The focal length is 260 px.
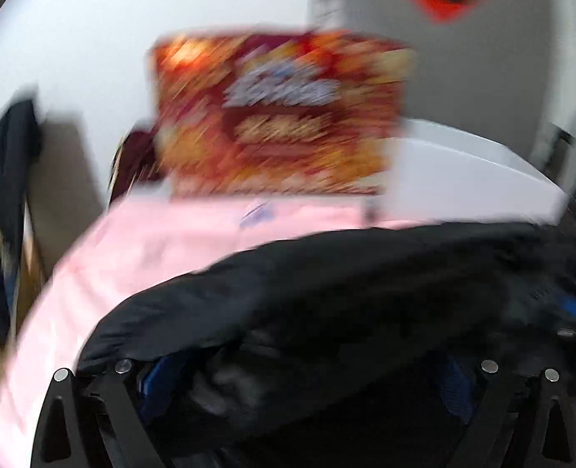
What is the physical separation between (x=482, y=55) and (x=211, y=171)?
2.316ft

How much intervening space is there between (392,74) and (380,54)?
3.9 cm

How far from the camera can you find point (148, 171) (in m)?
0.487

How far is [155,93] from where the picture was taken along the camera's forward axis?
1.056 feet

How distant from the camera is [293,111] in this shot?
0.361m

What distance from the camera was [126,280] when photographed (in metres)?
0.251

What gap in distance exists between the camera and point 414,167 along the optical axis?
0.332 metres

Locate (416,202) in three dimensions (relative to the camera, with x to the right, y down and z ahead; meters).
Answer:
(0.200, -0.050, 0.364)

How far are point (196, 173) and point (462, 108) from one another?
0.647m

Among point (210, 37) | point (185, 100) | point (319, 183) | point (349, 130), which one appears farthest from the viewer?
point (319, 183)

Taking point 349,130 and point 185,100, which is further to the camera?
point 349,130

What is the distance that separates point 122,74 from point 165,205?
40.8cm

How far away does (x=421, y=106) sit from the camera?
1.678 feet

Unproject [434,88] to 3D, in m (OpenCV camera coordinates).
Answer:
(0.348, -0.359, 0.477)

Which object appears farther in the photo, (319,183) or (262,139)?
(319,183)

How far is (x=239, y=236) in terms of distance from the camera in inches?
12.80

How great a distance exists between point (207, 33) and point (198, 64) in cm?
5.0

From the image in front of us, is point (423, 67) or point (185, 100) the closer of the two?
point (185, 100)

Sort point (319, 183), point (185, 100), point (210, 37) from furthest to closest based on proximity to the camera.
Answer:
point (319, 183)
point (185, 100)
point (210, 37)

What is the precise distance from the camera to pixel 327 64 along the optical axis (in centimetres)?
31.4

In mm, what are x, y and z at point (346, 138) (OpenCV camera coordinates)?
(93, -157, 393)

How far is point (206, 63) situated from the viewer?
0.301 m

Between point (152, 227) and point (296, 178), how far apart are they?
245 mm
